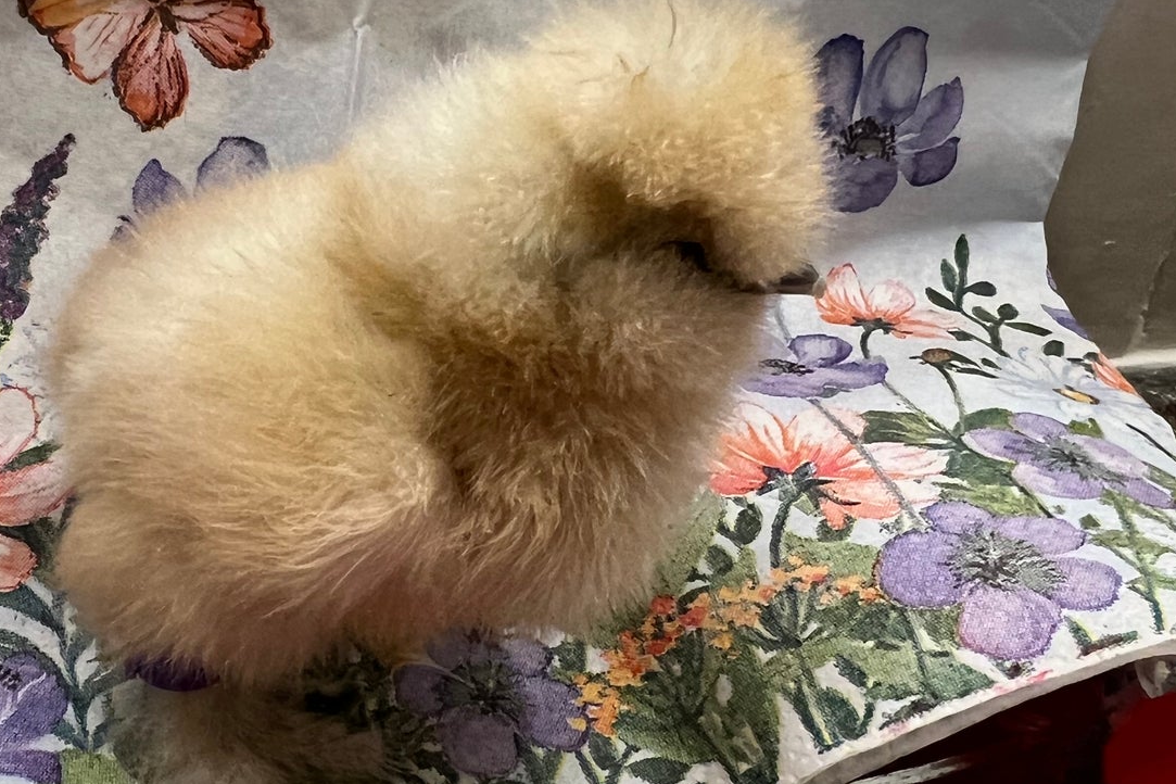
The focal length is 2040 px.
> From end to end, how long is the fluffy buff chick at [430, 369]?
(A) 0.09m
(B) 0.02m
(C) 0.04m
A
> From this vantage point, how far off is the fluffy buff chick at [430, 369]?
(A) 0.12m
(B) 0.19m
B
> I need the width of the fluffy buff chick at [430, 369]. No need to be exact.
0.05m
